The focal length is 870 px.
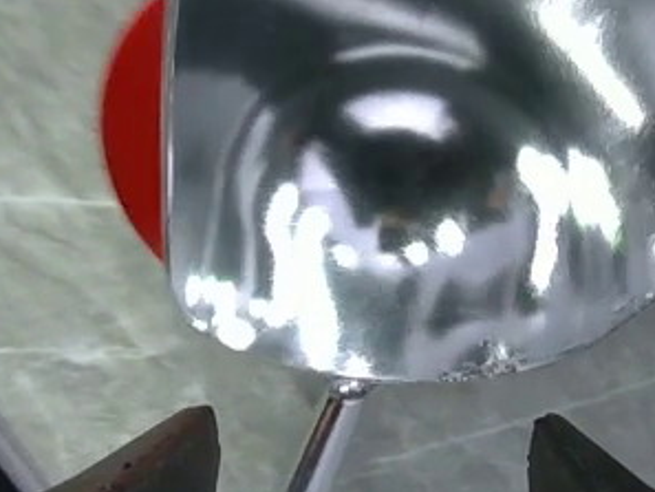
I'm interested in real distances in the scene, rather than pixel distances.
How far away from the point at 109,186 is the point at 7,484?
9.4 centimetres

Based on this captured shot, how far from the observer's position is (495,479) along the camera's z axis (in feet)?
0.595

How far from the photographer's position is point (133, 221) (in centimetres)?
15.6

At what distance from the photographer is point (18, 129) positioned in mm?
167

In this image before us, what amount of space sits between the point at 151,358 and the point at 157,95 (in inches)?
2.46

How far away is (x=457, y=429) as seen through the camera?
0.177 metres

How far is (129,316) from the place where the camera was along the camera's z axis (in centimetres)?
18.1

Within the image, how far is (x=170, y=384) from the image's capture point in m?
0.187

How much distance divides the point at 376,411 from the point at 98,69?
0.085 metres

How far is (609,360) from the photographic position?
0.533 feet

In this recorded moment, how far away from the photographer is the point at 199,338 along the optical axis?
0.590 feet

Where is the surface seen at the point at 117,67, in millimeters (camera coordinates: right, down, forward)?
(-33, -28, 145)

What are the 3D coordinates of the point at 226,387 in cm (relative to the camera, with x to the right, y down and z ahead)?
(-2.1, 3.0, 18.4)

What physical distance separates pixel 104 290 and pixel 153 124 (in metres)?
0.045

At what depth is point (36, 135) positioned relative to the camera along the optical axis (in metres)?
0.167

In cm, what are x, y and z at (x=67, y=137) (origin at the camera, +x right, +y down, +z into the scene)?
(-4.7, -1.9, 16.6)

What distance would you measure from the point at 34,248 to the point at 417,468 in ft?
0.299
